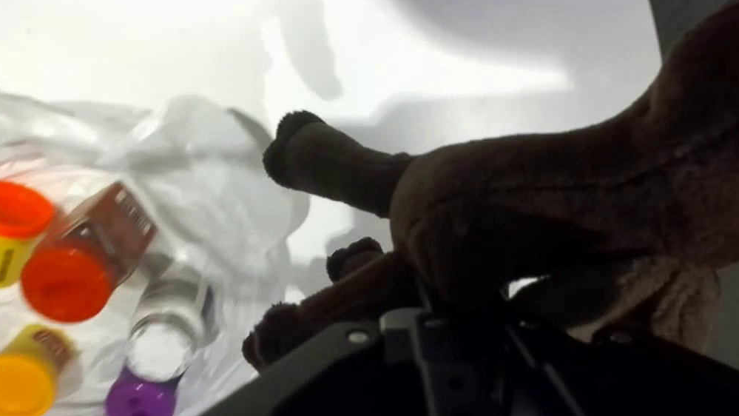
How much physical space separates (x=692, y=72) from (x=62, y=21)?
1.130ft

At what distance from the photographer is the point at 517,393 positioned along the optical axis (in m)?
0.117

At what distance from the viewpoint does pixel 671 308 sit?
139 millimetres

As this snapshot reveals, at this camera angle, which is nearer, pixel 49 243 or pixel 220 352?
pixel 49 243

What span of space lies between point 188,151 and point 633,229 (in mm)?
232

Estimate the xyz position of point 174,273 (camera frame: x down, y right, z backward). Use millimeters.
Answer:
(46, -135, -372)

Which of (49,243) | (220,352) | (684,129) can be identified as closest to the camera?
(684,129)

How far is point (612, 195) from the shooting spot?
12.7 centimetres

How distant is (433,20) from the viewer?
0.363 metres

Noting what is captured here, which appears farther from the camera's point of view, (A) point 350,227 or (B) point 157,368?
(A) point 350,227

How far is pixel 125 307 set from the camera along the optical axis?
0.383 m

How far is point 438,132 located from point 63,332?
30.8 centimetres

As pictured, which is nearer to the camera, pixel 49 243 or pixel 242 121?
pixel 49 243

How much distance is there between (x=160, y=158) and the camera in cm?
29.4

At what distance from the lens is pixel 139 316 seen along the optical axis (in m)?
0.331

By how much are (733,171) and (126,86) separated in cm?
33.7

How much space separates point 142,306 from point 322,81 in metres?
0.188

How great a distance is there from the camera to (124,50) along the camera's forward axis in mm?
342

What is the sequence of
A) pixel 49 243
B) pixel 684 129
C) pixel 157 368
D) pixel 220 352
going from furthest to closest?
1. pixel 220 352
2. pixel 157 368
3. pixel 49 243
4. pixel 684 129

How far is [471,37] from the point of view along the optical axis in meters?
0.370

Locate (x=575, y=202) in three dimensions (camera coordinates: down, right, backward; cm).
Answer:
(-0.1, 4.9, -13.0)

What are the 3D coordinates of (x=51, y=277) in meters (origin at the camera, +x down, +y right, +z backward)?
(0.036, -0.165, -0.276)

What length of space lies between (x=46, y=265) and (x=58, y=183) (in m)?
0.101
